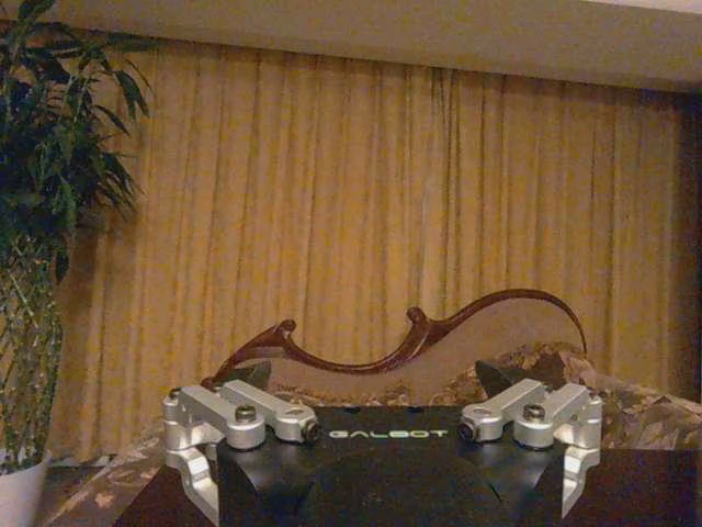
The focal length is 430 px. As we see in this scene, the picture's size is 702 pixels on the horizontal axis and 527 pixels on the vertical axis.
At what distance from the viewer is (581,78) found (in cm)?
250.9

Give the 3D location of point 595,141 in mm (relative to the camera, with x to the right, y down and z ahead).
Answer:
(1483, -780, 2626)

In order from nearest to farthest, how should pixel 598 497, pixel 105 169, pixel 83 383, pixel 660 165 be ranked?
pixel 598 497, pixel 105 169, pixel 83 383, pixel 660 165

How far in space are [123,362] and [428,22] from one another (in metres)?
2.287

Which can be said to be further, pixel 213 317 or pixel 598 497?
pixel 213 317

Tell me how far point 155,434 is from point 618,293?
2581 millimetres

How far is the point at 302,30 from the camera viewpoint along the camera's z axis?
2148mm

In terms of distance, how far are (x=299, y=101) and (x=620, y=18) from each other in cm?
156.9

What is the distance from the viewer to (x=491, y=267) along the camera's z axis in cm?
251.4

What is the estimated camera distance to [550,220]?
8.427 feet

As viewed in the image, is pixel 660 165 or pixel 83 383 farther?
pixel 660 165

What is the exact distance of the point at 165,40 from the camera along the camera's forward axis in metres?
2.320

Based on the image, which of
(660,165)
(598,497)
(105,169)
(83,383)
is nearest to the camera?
(598,497)

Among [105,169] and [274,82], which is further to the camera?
[274,82]

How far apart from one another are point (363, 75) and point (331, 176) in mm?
622

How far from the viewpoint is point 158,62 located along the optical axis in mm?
2349

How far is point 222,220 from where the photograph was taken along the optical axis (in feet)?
7.744

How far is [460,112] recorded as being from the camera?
2.536 metres

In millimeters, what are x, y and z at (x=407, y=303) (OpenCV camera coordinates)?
(305, 196, 2419)

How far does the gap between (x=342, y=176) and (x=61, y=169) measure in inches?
52.42

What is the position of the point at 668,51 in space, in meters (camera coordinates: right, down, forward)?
(1.552, -1.069, 2.110)

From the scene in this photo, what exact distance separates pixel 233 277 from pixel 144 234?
1.711 feet

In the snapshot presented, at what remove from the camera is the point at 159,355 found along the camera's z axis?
231.5 centimetres
